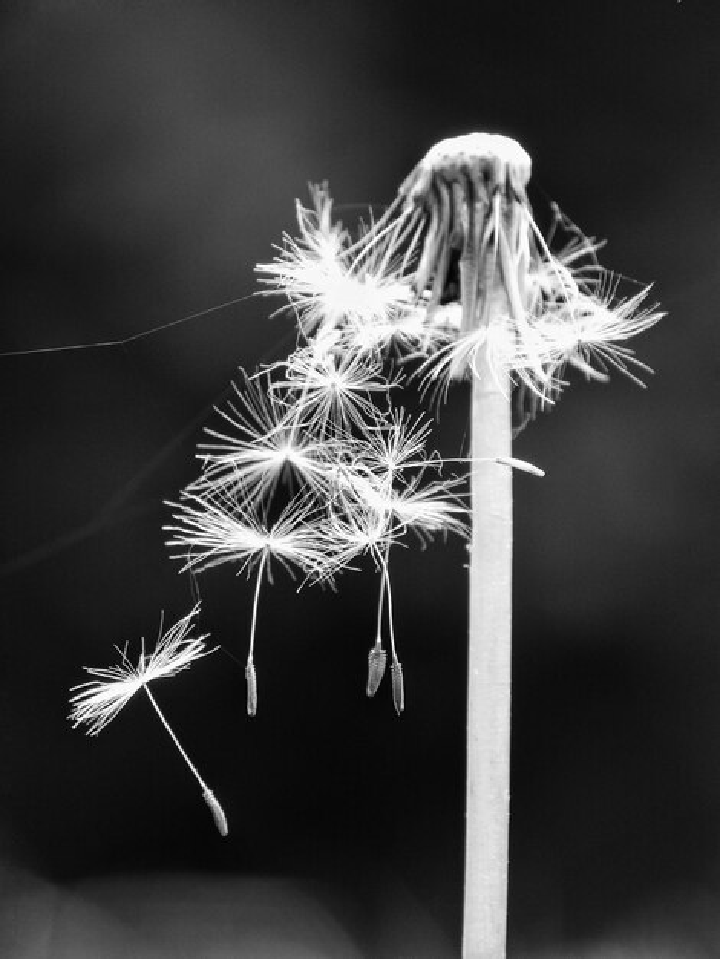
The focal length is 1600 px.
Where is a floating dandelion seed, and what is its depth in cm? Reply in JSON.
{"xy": [137, 679], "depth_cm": 12.9}
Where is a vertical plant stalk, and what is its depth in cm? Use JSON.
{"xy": [490, 671], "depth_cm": 11.9}
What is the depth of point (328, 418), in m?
0.125
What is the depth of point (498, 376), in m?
0.119
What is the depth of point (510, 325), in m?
0.119
